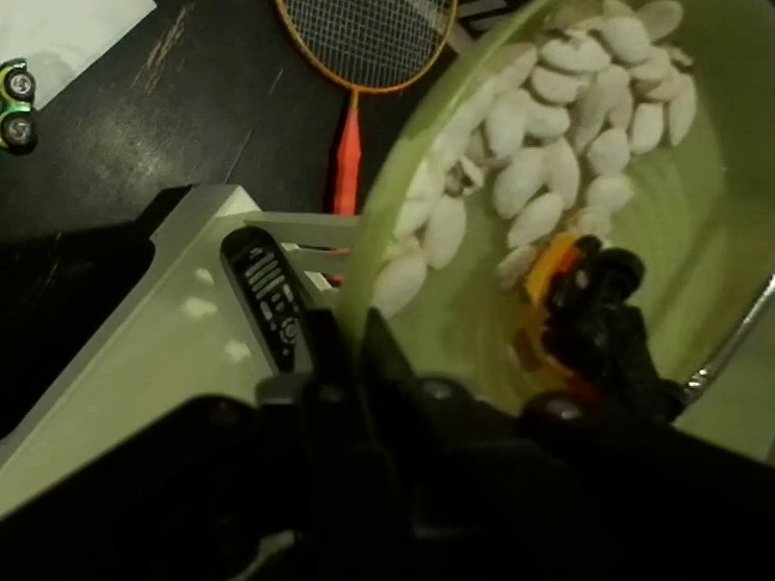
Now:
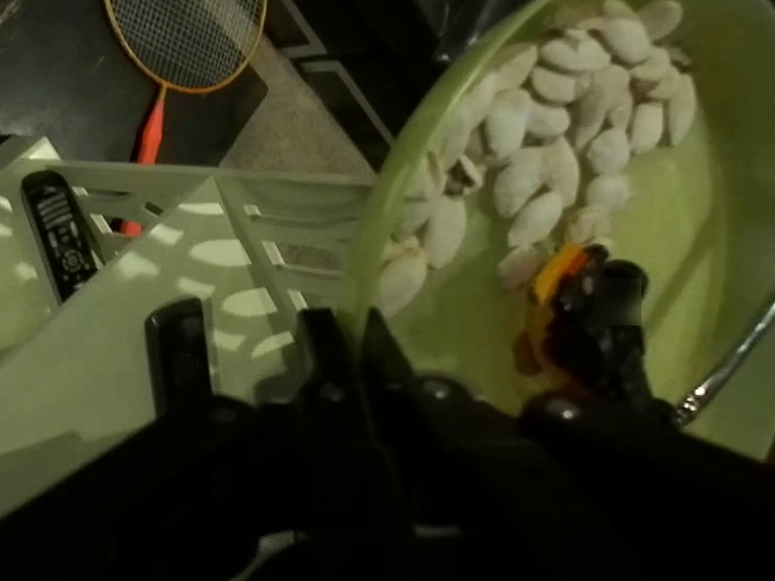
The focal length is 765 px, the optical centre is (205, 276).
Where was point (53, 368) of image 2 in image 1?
hidden
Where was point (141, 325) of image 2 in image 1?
hidden
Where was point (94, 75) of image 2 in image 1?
[275, 94]
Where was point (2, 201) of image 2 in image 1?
[202, 274]
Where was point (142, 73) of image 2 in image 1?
[328, 80]
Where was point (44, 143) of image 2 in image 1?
[239, 194]
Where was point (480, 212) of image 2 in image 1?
moved
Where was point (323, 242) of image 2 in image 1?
hidden
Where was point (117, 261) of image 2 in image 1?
hidden
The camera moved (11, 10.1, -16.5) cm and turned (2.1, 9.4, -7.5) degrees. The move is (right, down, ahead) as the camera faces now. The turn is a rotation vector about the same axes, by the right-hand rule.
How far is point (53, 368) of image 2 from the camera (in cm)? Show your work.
In image 1: hidden, so can't triangulate
Estimated depth ≈ 58.6 cm
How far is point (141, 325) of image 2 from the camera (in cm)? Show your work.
In image 1: hidden, so can't triangulate
Estimated depth ≈ 63.1 cm
